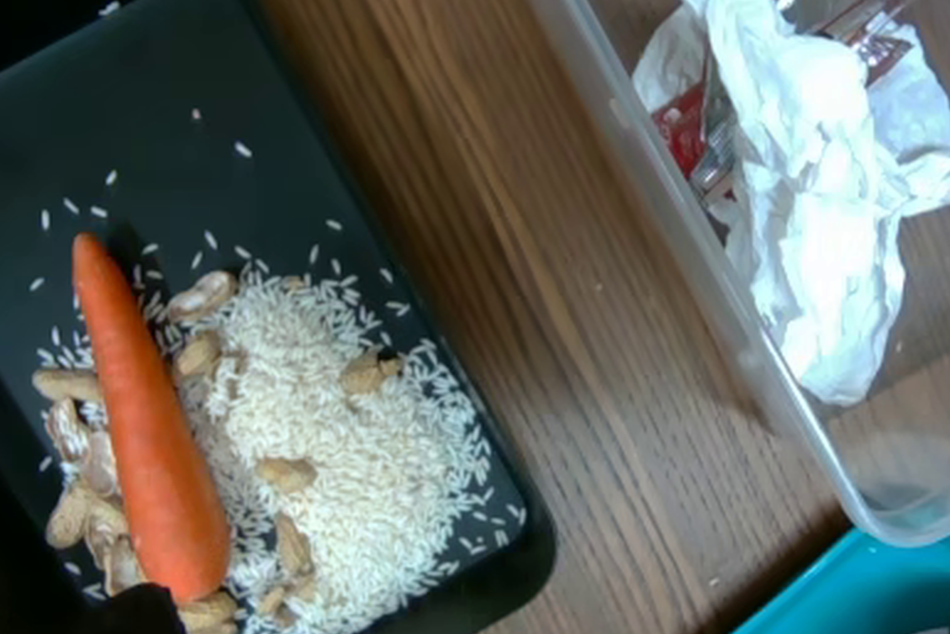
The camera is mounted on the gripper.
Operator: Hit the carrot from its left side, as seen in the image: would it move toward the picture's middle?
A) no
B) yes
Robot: B)
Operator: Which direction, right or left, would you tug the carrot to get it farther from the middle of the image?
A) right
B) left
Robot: B)
